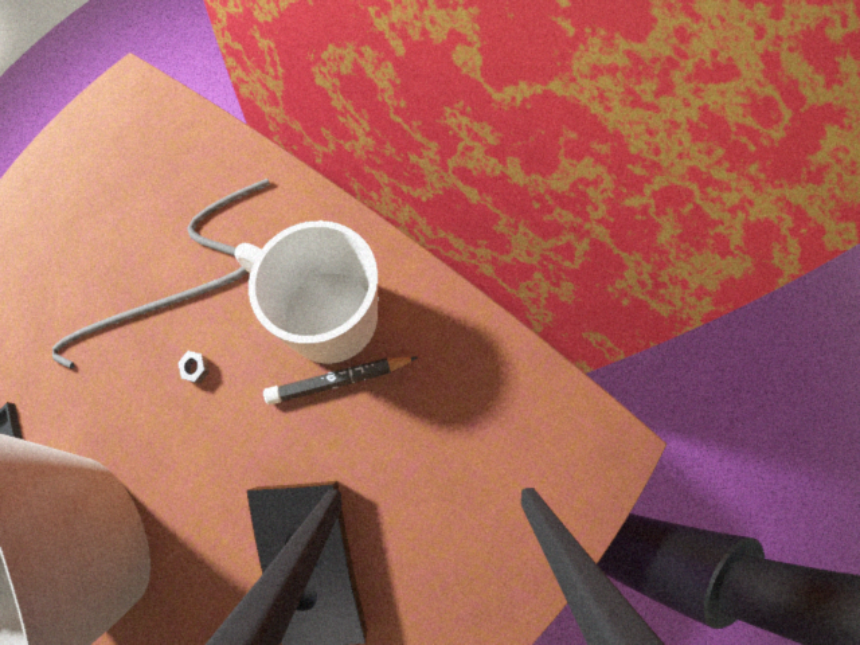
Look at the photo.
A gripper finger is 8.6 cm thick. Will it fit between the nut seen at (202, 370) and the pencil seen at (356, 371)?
No
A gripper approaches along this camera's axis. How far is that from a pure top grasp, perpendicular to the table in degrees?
18°
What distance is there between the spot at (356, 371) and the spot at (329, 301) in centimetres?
5.4 cm
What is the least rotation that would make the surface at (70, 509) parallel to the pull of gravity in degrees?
6°
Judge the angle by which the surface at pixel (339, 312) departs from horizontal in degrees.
0°
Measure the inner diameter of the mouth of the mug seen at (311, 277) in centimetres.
6.4 cm
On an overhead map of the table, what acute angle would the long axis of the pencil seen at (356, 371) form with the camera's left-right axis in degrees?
17°
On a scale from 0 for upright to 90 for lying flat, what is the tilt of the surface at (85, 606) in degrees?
5°
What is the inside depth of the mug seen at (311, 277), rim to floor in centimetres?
6.1 cm
